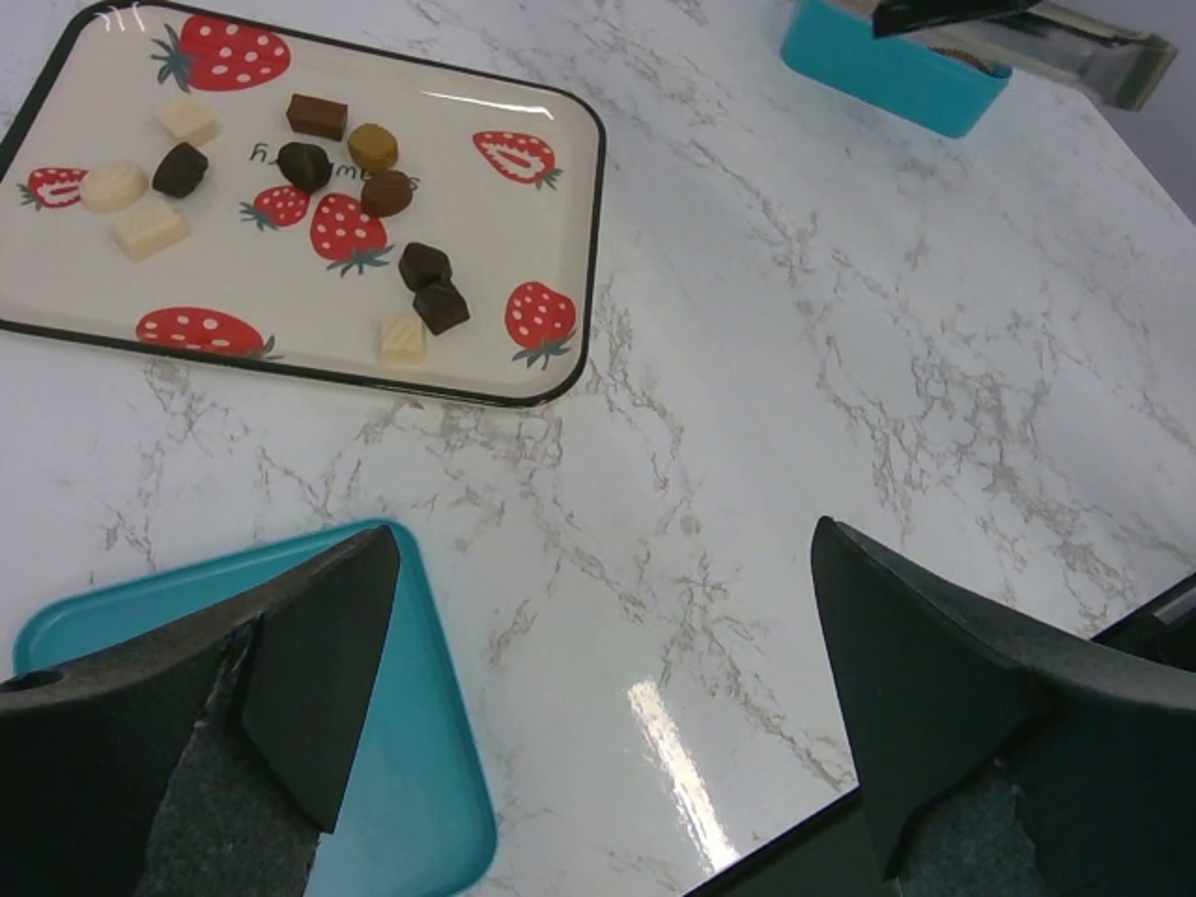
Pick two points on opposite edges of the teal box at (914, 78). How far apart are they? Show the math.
True size ≈ 17.8 cm
Opposite edges: (789, 33), (989, 106)
Size in pixels = sqrt((989 - 789)^2 + (106 - 33)^2) = 213 px
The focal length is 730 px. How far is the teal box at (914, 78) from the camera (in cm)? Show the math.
Depth = focal length * true size / size in pixels = 730 * 17.8 / 213 = 61.0 cm
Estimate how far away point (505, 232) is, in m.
0.488
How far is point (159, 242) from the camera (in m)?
0.427
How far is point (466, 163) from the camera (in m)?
0.504
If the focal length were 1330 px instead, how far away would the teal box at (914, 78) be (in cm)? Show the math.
Depth = focal length * true size / size in pixels = 1330 * 17.8 / 213 = 111.1 cm
